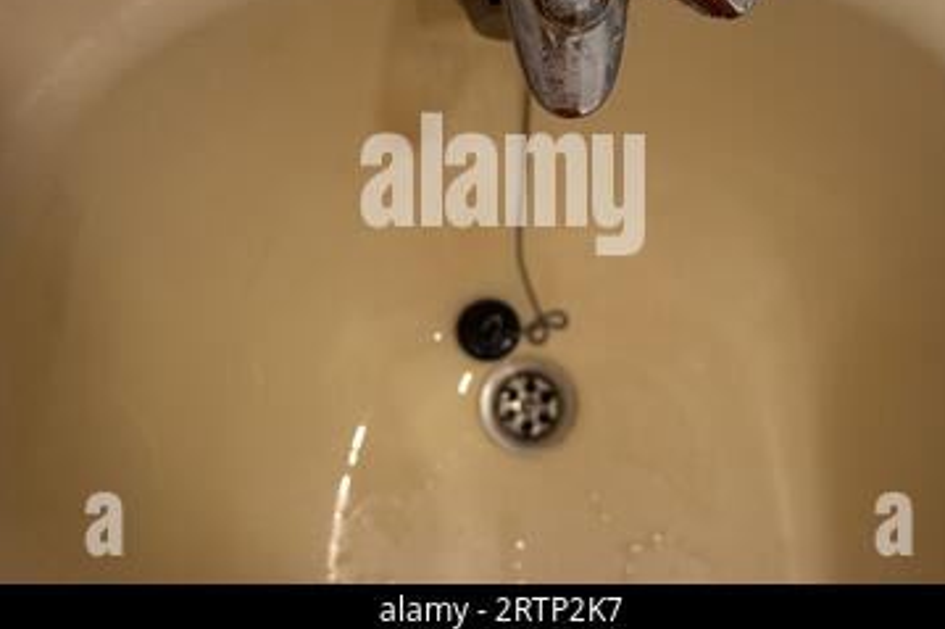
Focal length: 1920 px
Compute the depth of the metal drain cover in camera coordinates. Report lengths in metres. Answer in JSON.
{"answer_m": 1.39}
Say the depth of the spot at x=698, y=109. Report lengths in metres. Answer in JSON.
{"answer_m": 1.30}
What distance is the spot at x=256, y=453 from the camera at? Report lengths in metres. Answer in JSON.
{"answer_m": 1.31}
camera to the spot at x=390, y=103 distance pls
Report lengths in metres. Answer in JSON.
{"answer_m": 1.28}
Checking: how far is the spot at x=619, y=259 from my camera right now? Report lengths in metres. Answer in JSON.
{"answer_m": 1.38}
